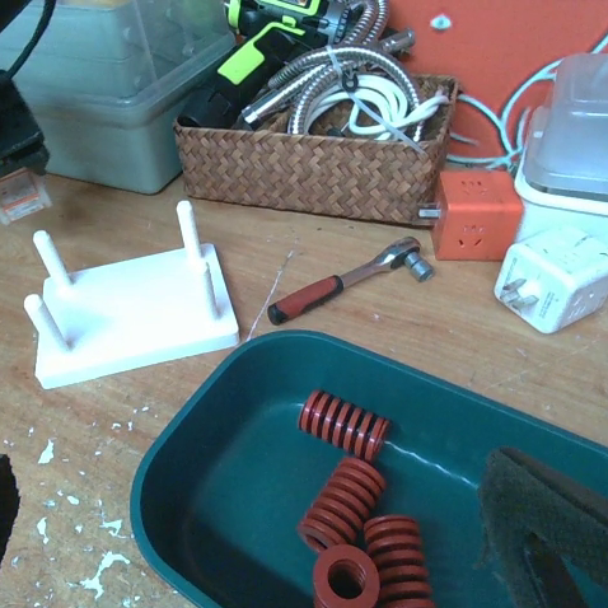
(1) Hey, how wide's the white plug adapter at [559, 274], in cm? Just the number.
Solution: 8.2
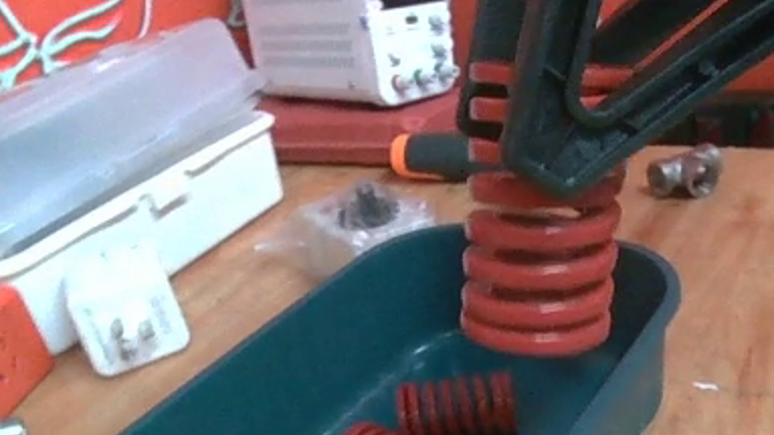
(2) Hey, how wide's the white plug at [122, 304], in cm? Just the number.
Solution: 5.5
